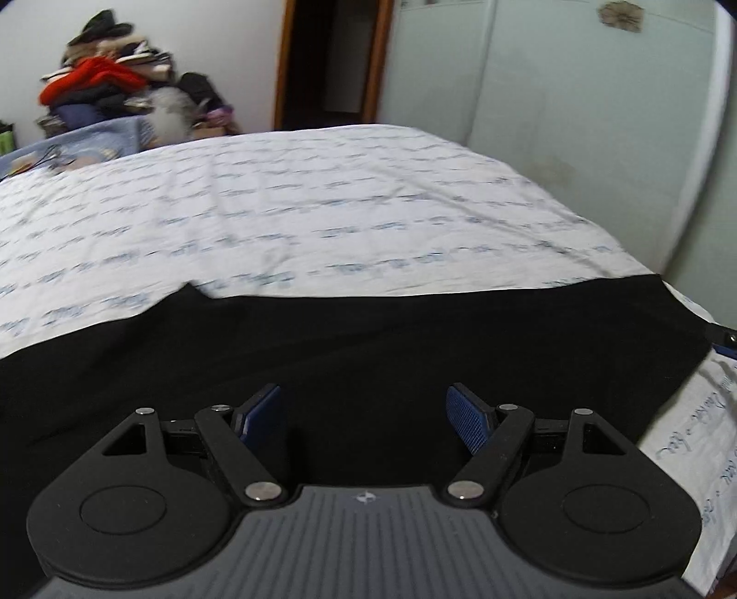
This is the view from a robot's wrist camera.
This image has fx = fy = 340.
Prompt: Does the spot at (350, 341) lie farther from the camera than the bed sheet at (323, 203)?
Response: No.

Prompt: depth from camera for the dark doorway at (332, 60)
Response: Approx. 3.202 m.

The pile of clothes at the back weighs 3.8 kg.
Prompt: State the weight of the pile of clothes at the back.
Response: The pile of clothes at the back weighs 3.8 kg.

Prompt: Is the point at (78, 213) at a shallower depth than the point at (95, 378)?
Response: No.

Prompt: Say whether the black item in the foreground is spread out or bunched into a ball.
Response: It is spread out.

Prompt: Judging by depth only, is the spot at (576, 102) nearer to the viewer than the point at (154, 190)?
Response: No.

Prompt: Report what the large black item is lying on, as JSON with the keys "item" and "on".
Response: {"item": "large black item", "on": "white sheet with a blue printed pattern"}

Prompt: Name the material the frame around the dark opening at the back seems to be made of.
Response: It seems to be made of brown wood.

